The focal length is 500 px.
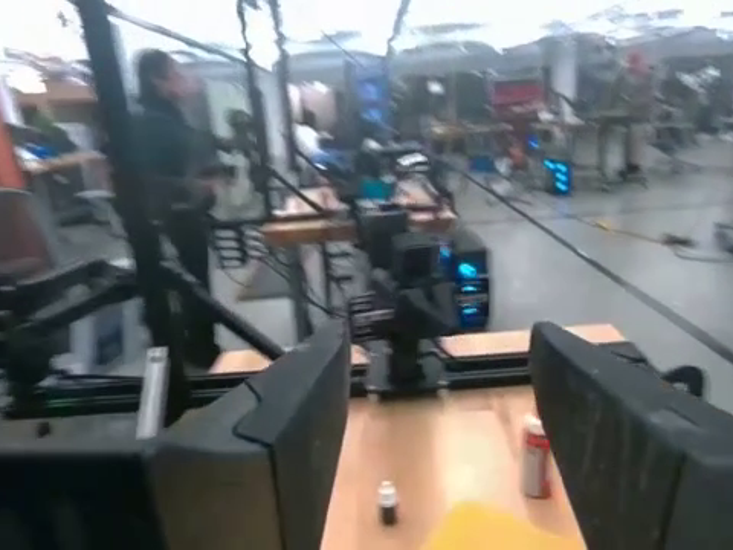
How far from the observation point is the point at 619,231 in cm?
430.9

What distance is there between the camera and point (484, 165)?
16.582 feet

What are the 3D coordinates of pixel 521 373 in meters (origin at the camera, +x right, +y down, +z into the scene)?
(0.246, 0.156, 0.768)

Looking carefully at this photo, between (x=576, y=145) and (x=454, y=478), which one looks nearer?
(x=454, y=478)

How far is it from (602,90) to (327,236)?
13.397 feet

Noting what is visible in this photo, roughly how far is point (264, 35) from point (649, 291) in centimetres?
291.0

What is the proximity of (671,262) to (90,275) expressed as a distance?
391.3cm

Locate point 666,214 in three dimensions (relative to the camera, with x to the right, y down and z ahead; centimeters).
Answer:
(275.5, -55.4, 435.9)

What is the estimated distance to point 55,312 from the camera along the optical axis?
874 mm

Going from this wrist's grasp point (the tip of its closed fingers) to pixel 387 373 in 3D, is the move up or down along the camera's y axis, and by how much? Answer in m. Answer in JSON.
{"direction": "down", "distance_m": 0.142}

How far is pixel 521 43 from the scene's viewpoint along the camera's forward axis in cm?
468.1

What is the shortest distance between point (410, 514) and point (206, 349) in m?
0.484

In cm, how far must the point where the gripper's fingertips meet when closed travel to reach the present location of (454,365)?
72.3

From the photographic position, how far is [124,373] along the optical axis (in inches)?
36.24

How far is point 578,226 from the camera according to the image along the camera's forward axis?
452.8cm

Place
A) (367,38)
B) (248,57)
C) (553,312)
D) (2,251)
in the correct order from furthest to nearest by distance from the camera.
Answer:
(367,38) → (553,312) → (248,57) → (2,251)

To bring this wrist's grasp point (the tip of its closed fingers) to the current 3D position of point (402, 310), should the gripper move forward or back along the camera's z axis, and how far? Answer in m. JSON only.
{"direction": "forward", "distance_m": 0.471}

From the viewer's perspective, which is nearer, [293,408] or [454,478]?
[293,408]

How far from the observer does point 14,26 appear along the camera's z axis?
365.2 centimetres

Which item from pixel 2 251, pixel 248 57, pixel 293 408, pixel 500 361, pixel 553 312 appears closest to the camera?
pixel 293 408

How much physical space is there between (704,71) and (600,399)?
19.138ft

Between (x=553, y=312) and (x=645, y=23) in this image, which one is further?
(x=645, y=23)

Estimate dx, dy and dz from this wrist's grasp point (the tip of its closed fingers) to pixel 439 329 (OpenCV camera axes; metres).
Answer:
(0.068, 0.044, 0.458)

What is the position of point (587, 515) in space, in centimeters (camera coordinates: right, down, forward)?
(3.7, 4.1, 8.1)

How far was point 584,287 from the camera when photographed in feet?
10.792

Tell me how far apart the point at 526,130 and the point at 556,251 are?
5.058ft

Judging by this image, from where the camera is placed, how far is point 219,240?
233.4cm
